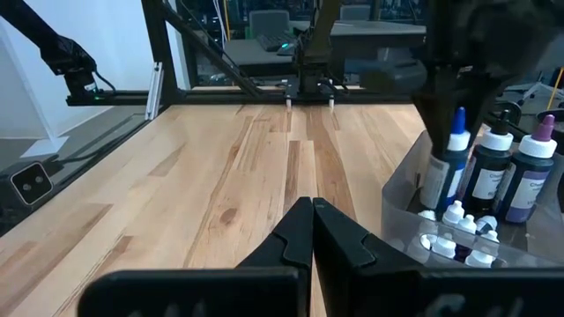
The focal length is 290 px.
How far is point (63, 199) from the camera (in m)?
0.383
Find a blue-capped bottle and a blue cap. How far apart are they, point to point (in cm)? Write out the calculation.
Blue-capped bottle: pixel (447, 163), depth: about 28.7 cm
Blue cap: pixel (459, 122), depth: about 27.3 cm
Difference in the image plane: about 3.9 cm
Depth difference = 28.7 - 27.3 = 1.4 cm
Distance = sqrt(difference in the image plane^2 + depth difference^2) = sqrt(3.9^2 + 1.4^2) = 4.1 cm
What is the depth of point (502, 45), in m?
0.209
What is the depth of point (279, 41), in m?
1.283
